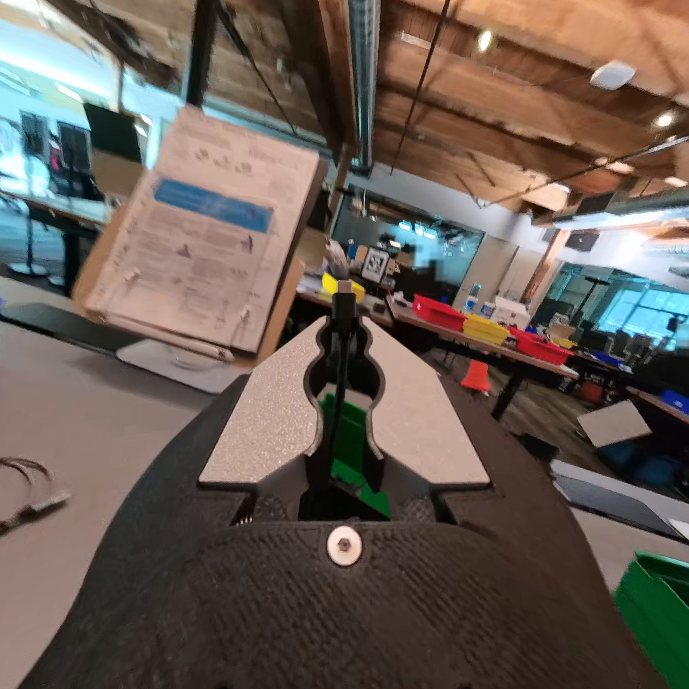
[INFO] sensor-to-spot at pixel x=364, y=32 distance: 239.6 centimetres
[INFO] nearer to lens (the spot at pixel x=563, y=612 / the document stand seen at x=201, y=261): the spot at pixel x=563, y=612
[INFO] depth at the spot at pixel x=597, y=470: 245.1 centimetres
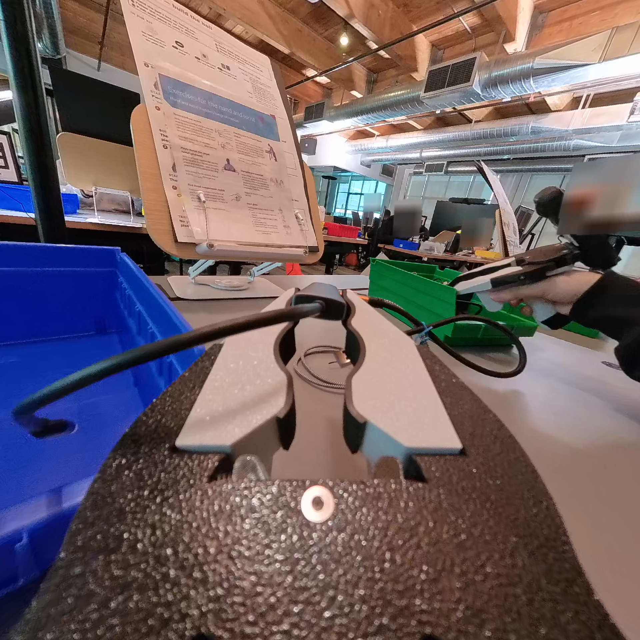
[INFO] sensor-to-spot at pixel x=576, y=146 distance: 465.9 centimetres
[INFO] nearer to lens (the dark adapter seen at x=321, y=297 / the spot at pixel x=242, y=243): the dark adapter seen at x=321, y=297
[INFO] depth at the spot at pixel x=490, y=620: 3.8 centimetres
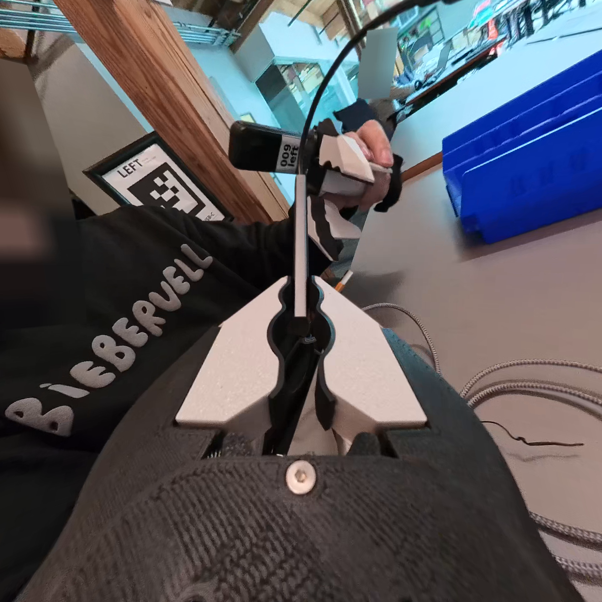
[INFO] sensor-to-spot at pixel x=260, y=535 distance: 4.2 centimetres
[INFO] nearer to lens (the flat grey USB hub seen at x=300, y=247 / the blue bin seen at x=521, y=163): the flat grey USB hub
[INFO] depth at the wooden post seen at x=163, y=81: 69.1 centimetres
